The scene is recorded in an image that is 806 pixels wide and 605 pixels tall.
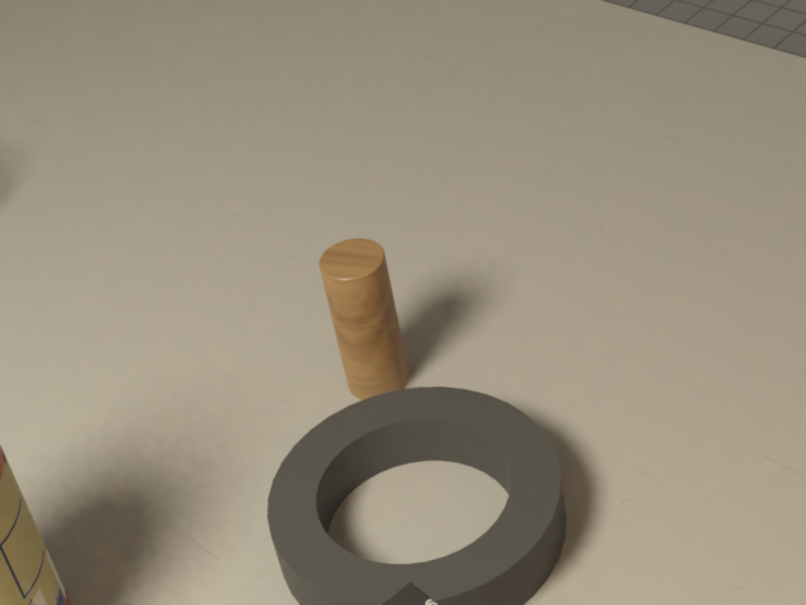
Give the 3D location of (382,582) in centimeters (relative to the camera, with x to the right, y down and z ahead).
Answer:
(-0.7, 10.2, 57.7)

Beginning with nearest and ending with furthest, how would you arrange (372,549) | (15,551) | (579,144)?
(15,551), (372,549), (579,144)

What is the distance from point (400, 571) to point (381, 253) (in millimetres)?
140

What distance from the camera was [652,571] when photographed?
0.592m

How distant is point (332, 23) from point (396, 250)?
23.5cm

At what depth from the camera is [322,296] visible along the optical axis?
0.750 meters

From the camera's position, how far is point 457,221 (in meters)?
0.779

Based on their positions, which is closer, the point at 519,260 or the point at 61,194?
the point at 519,260

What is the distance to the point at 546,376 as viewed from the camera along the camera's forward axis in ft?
2.241

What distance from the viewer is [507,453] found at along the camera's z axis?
0.618 meters

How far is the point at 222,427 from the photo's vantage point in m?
0.690

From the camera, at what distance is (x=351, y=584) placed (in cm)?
57.8

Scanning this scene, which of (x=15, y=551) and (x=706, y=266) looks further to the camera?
(x=706, y=266)

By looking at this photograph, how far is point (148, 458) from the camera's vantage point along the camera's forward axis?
68.2cm

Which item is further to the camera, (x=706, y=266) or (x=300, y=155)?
(x=300, y=155)

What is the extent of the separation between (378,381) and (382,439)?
0.138 ft

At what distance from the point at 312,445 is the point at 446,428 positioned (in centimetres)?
5.4

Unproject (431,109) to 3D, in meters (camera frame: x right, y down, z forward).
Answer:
(0.015, -0.105, 0.861)

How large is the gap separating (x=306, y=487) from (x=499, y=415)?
82 millimetres

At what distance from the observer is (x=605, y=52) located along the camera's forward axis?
878 mm

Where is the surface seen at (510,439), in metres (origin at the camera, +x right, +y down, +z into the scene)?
(0.042, 0.054, 0.623)

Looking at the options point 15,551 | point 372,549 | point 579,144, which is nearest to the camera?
point 15,551
